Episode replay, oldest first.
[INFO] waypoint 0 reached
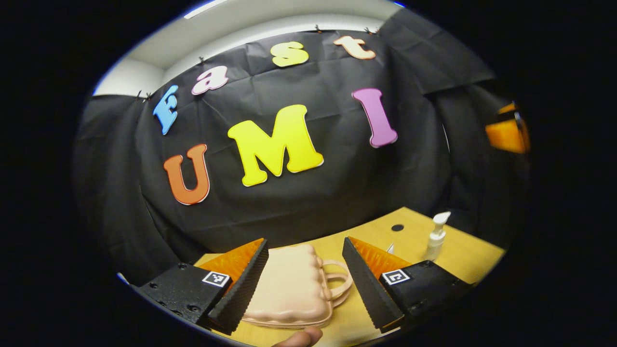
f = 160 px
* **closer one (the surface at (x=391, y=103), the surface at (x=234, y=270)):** the surface at (x=234, y=270)
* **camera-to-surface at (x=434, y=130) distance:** 53.5 cm
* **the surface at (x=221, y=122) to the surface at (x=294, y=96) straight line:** 34.5 cm
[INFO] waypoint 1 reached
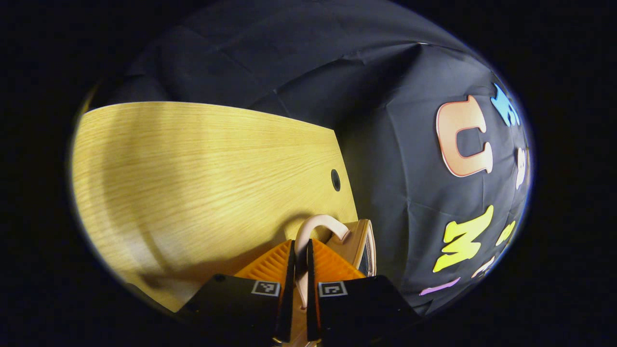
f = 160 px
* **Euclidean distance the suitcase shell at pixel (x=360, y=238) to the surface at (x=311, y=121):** 44.9 cm
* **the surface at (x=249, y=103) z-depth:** 50.8 cm
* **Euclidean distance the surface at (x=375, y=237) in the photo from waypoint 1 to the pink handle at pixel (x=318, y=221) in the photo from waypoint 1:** 45.1 cm
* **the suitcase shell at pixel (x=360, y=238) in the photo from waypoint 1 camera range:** 18.8 cm
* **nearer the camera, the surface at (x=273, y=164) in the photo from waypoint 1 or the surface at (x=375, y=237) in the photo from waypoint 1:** the surface at (x=273, y=164) in the photo from waypoint 1
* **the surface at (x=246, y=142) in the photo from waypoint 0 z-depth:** 56.2 cm
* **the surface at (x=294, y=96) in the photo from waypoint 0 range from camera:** 55.7 cm
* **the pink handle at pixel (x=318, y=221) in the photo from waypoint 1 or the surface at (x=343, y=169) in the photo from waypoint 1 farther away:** the surface at (x=343, y=169) in the photo from waypoint 1
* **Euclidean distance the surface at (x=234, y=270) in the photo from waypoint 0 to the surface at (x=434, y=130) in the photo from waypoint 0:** 87.9 cm
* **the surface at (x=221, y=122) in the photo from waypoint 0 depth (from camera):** 56.1 cm
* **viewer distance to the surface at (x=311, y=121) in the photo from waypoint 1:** 50.1 cm
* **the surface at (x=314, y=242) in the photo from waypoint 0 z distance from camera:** 60.0 cm
